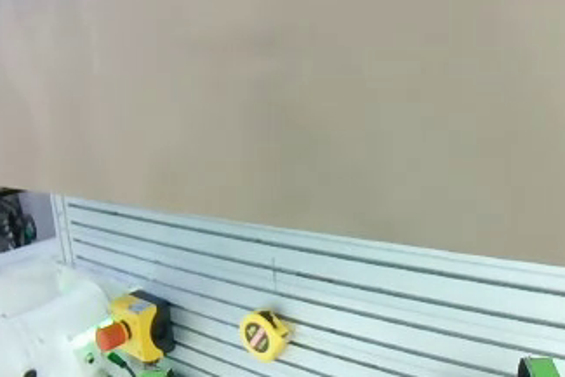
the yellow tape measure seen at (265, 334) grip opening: 2 in
